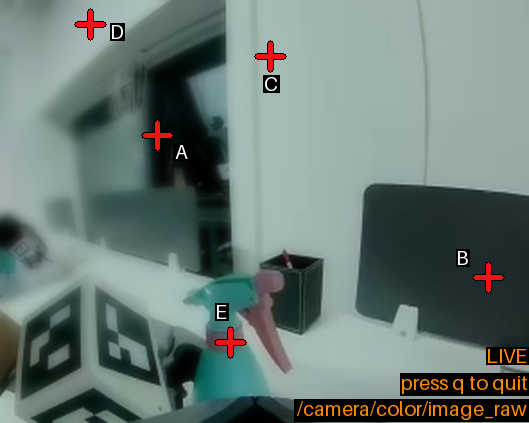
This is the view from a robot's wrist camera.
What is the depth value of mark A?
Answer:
Its depth is about 1.410 metres.
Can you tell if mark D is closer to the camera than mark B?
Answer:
no
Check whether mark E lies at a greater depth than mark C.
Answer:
no
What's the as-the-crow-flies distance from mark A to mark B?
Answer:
It's about 1.503 metres.
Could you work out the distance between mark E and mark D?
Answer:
I'd say 1.813 metres.
